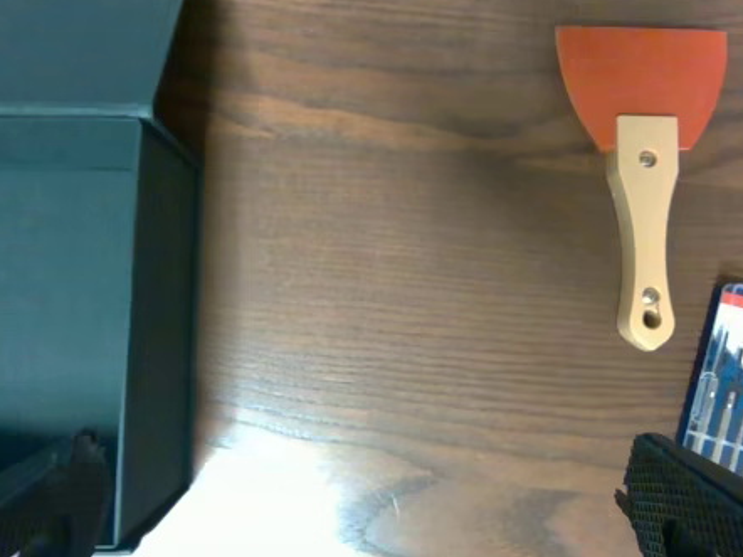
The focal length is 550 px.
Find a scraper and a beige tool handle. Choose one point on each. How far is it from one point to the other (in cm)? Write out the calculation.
Scraper: pixel (644, 73), depth: about 30.1 cm
Beige tool handle: pixel (644, 155), depth: about 29.8 cm
Difference across the image: about 4.7 cm
Depth difference = 30.1 - 29.8 = 0.3 cm
Distance = sqrt(difference across the image^2 + depth difference^2) = sqrt(4.7^2 + 0.3^2) = 4.7 cm
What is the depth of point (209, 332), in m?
0.304
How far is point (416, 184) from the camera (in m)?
0.311
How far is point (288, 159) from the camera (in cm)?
31.2
